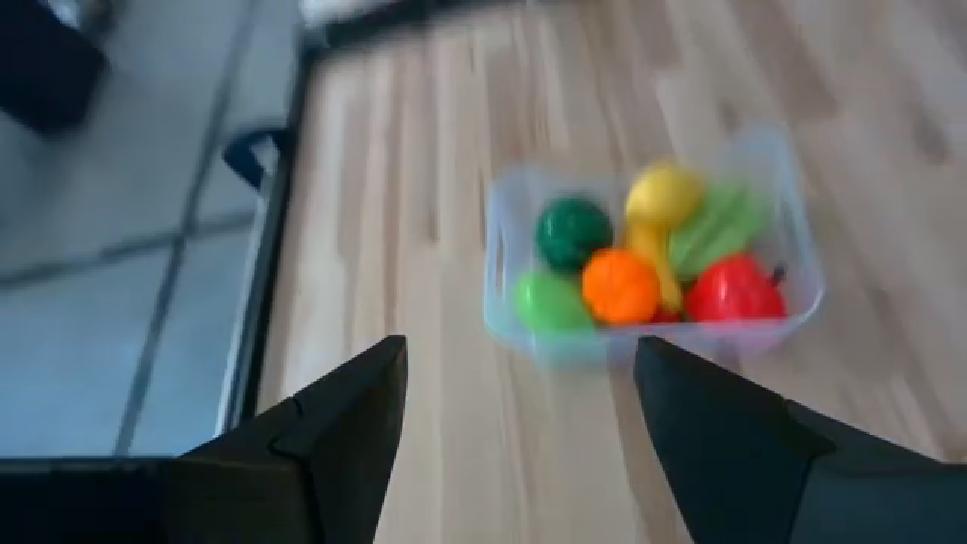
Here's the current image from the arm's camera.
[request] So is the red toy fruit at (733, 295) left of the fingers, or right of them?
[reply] For the red toy fruit at (733, 295), it's right.
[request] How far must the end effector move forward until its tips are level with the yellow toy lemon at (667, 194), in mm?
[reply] I'd say 232 millimeters.
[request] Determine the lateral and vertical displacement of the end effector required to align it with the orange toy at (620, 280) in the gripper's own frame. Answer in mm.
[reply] Move the gripper 77 millimeters to the right and 58 millimeters down.
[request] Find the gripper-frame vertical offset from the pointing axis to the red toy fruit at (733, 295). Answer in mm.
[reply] It's 59 millimeters down.
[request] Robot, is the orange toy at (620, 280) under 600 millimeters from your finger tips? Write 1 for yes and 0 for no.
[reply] 1
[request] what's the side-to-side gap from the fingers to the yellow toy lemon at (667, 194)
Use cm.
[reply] It comes to 11.0 centimeters to the right.
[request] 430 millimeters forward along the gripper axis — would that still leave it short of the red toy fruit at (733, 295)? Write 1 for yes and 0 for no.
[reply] 0
